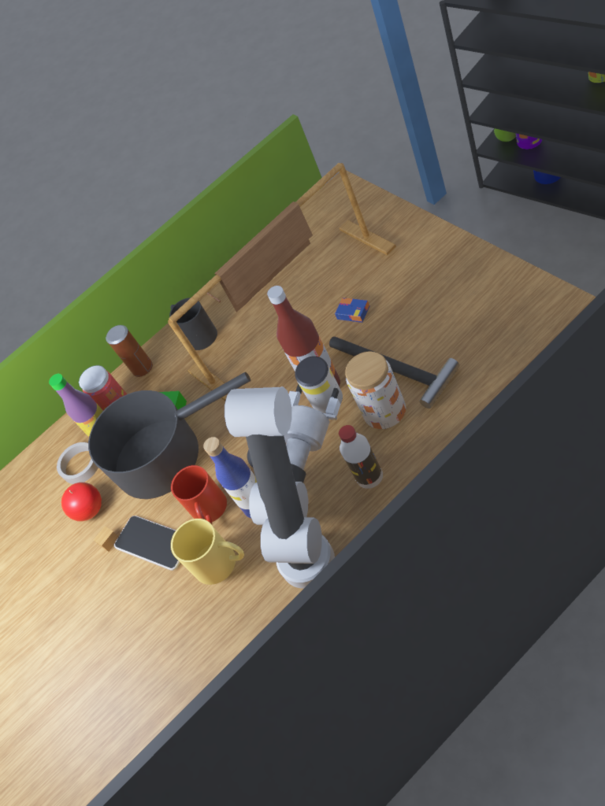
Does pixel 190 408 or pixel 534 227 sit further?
pixel 534 227

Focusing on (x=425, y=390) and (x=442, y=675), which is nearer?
(x=425, y=390)

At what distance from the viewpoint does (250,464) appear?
178.6 cm

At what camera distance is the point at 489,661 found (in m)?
2.097

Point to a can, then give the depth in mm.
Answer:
(317, 382), 1684 mm

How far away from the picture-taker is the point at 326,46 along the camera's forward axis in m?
4.006

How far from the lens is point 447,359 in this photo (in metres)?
1.825

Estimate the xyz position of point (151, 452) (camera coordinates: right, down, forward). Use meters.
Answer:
(-0.324, 0.106, 1.930)

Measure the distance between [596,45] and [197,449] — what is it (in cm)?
165.8

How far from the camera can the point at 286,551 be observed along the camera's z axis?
155.3 centimetres

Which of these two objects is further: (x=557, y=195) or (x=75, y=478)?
(x=557, y=195)

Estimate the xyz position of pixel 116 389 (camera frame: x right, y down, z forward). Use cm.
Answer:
(-40.4, -3.0, 195.6)

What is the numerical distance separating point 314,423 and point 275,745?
0.582 metres

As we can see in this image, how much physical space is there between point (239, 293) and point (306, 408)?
34.3 centimetres

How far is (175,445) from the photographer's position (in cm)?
180.0

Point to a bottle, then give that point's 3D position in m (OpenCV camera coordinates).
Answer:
(231, 474), at (-0.128, 0.130, 1.636)

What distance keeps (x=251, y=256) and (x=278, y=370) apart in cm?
25.5

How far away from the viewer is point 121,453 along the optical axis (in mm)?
1954

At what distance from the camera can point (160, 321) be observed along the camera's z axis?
2322mm
